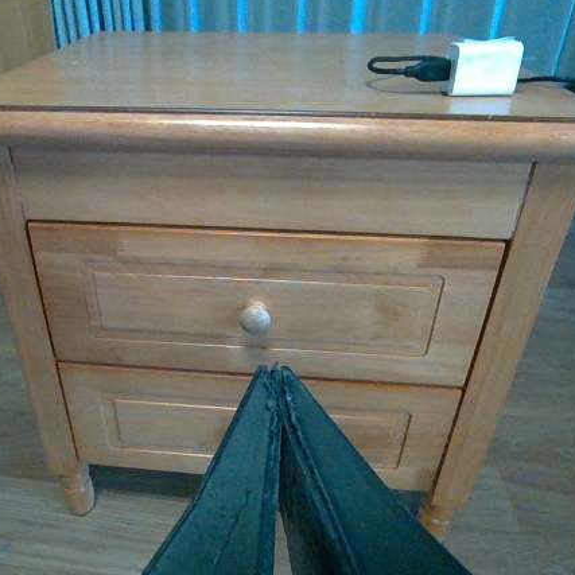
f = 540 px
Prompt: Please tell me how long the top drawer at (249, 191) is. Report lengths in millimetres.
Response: 366

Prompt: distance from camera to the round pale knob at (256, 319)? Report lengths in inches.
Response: 16.9

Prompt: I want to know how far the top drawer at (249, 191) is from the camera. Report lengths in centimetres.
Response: 39.1

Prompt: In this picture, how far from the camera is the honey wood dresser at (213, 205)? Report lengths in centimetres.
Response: 40.1

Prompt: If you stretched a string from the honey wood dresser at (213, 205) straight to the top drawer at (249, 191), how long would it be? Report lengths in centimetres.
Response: 3.0

